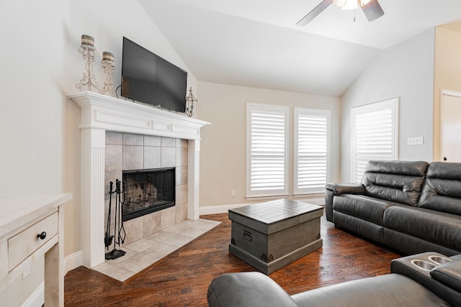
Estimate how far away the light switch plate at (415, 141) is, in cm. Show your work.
Opposite edges: (407, 141), (423, 140)
Real size ≈ 26.6 cm
Apparent size = √((423 - 407)² + (141 - 140)²) = 16 px
Focal length ≈ 230 px
Depth = focal length · real size / apparent size = 230 · 26.6 / 16 = 382.4 cm
